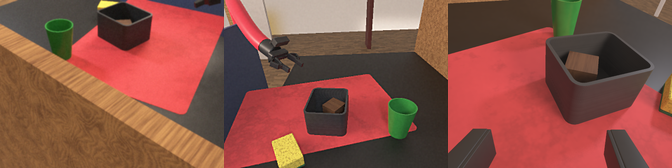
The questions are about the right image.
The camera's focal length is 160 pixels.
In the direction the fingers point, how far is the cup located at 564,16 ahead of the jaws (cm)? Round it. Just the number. 37
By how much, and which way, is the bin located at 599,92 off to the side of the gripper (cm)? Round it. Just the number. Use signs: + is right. 5
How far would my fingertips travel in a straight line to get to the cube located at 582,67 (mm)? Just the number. 200
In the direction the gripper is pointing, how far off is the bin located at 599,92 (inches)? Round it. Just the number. 5
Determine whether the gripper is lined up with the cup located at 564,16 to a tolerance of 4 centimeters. no
